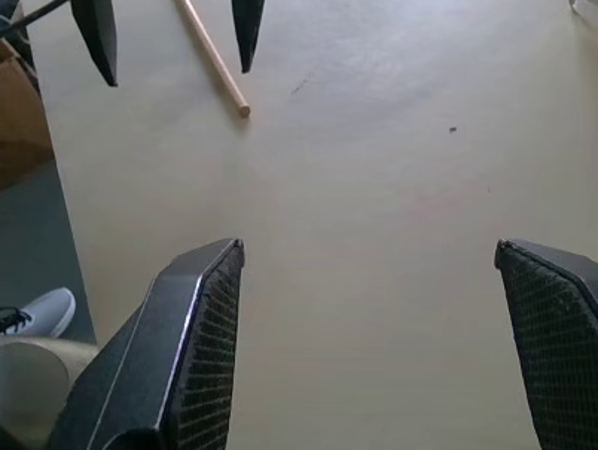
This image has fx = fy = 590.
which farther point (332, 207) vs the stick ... the stick
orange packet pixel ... not in this picture
